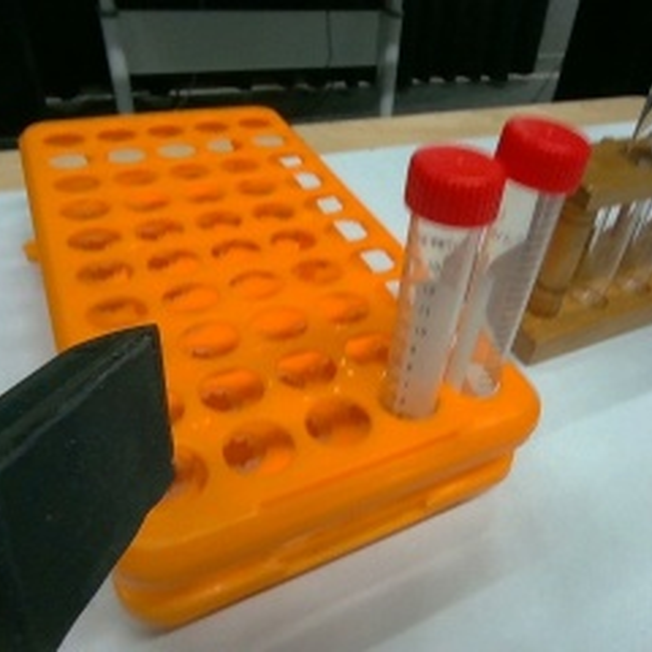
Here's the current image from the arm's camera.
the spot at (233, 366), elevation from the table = 48 mm
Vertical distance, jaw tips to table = 97 mm
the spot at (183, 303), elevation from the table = 46 mm
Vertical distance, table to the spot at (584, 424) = 0 mm
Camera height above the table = 174 mm
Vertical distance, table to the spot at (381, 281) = 47 mm
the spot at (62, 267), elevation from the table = 48 mm
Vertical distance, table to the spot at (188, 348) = 46 mm
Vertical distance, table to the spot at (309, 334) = 48 mm
